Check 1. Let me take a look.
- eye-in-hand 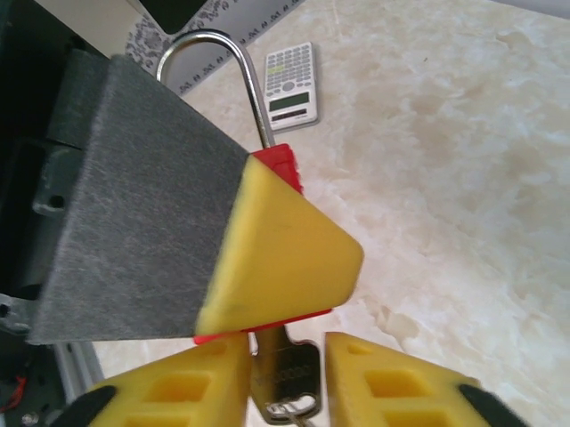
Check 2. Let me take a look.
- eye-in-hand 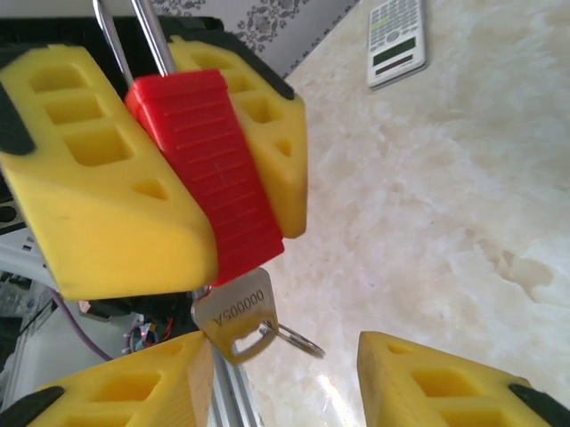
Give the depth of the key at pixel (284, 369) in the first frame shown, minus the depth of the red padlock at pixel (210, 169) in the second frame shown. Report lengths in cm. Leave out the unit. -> 2.3
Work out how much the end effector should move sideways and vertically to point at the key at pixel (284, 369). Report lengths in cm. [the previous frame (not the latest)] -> left 0.1 / down 0.6
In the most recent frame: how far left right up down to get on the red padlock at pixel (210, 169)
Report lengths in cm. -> left 1.6 / up 5.0
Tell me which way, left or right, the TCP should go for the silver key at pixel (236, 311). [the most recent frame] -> left
